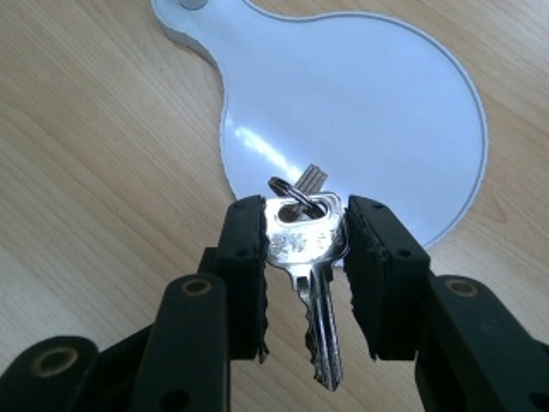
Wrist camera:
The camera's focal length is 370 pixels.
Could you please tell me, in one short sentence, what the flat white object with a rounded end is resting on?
The flat white object is resting on a wooden surface.
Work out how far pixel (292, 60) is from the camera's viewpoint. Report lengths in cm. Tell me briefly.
The distance between the lens and pixel (292, 60) is 24.3 cm.
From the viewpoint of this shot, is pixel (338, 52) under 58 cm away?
Yes
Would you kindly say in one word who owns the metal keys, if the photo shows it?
Unknown
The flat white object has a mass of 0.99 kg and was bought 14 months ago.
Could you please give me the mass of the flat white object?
0.99 kg
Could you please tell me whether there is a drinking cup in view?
No, there isn't.
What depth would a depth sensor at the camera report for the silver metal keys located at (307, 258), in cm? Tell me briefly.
The range from the camera to the silver metal keys located at (307, 258) is 10.1 cm.
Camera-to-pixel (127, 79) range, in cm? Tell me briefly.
Along the camera's viewing axis, pixel (127, 79) is 25.9 cm out.
